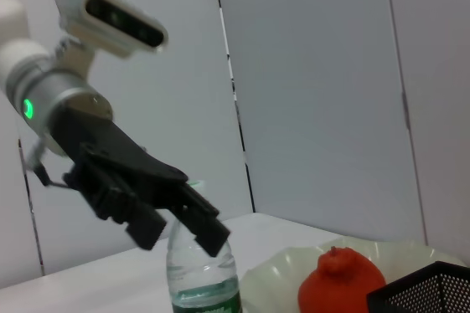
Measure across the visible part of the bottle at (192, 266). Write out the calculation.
Real span: about 5.8 cm
Endpoints: (167, 266), (235, 266)
Apparent span = 235 - 167 = 68 px
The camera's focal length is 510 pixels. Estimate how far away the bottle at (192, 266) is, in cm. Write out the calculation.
Depth = focal length * real span / apparent span = 510 * 5.8 / 68 = 43.5 cm
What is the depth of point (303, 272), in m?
0.563
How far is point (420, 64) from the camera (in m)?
0.617
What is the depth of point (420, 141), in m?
0.637
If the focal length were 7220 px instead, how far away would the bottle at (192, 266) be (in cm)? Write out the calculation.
Depth = focal length * real span / apparent span = 7220 * 5.8 / 68 = 615.8 cm
